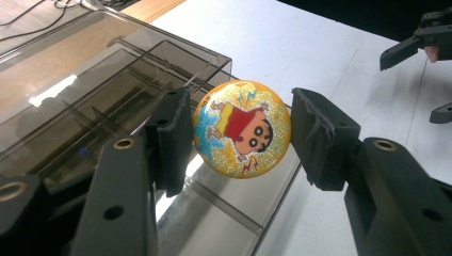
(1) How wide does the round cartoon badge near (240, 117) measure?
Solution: Approx. 4.1 cm
